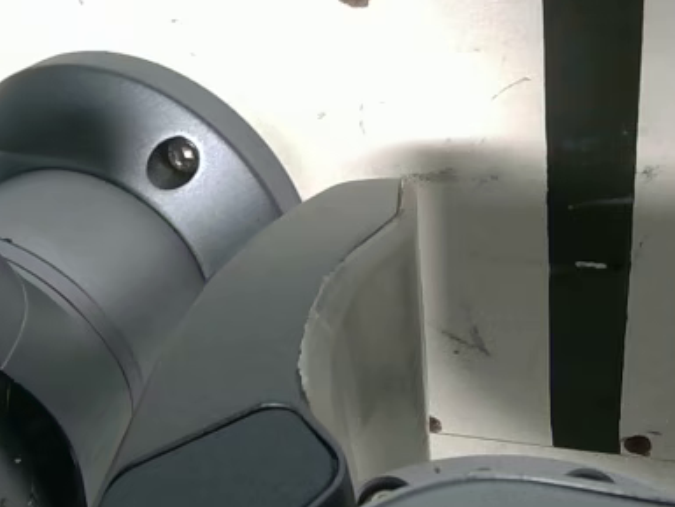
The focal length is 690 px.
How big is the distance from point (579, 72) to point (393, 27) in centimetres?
4.2

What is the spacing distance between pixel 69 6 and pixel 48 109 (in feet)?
0.09

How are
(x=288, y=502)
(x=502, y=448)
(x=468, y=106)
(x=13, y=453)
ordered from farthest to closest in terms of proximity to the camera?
(x=502, y=448) → (x=468, y=106) → (x=13, y=453) → (x=288, y=502)

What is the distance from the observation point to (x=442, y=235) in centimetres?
17.7

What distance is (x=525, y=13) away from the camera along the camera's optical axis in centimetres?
14.0

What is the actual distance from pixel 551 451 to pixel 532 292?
0.06 m

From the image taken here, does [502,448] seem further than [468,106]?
Yes

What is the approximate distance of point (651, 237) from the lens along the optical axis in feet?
0.52

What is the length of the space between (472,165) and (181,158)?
2.83 inches

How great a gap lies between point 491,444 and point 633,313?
69mm

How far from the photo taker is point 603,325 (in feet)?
0.57

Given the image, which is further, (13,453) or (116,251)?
(116,251)

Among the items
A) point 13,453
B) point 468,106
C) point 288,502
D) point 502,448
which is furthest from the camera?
point 502,448

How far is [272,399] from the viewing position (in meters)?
0.08

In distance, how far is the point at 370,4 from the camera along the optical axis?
150mm

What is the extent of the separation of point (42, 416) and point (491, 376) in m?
0.12

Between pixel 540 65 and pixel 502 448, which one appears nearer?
pixel 540 65

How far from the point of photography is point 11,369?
126mm

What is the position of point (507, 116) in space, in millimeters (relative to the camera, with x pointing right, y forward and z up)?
(39, 153, 31)

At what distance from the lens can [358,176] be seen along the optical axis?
0.18 meters

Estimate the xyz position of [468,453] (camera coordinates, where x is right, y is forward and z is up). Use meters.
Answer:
(0.043, 0.220, -0.065)

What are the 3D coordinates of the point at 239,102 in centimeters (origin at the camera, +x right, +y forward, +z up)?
(-2.4, 17.5, 3.8)

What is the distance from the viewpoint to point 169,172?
174 mm
